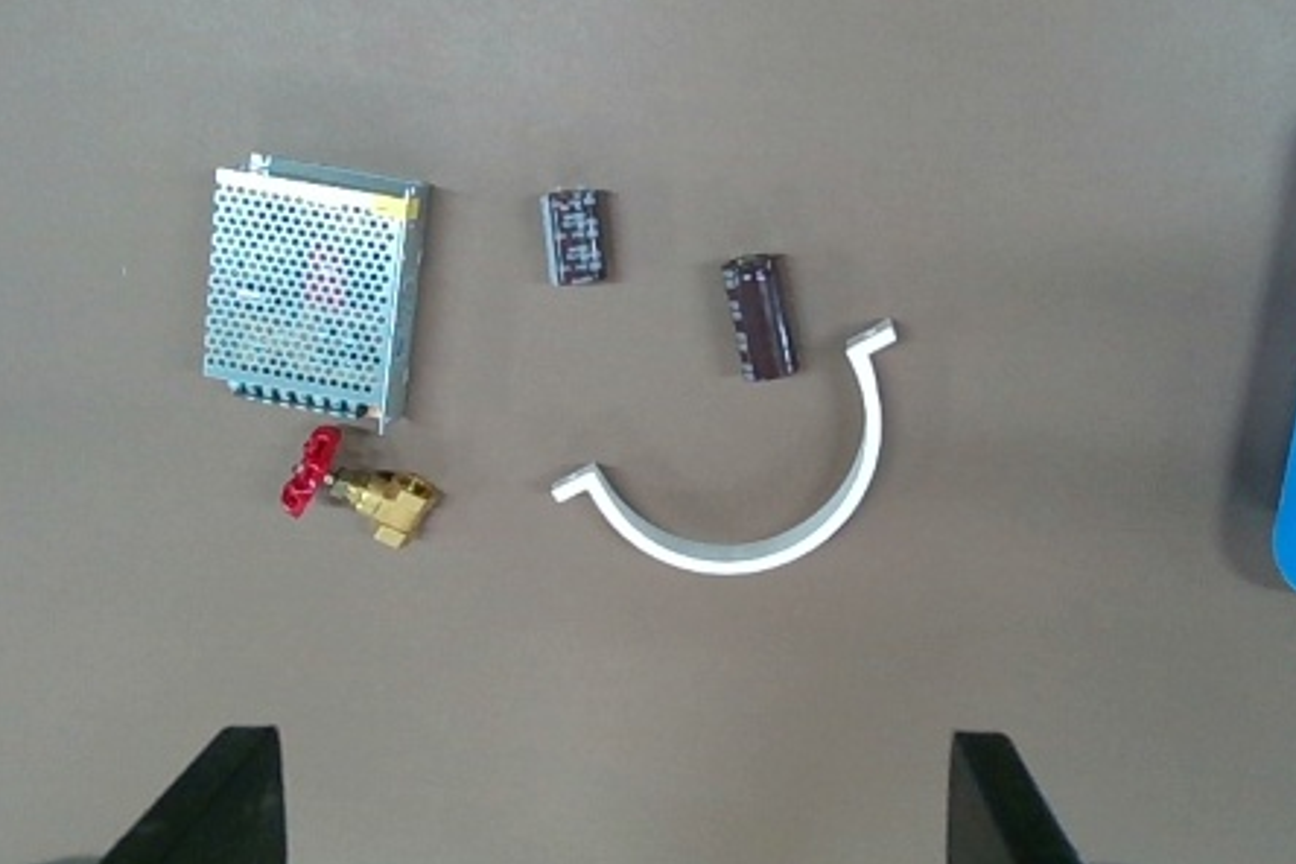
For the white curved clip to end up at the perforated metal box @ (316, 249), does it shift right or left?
left

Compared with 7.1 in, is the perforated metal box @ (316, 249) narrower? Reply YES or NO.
YES

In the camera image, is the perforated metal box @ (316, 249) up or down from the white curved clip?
up

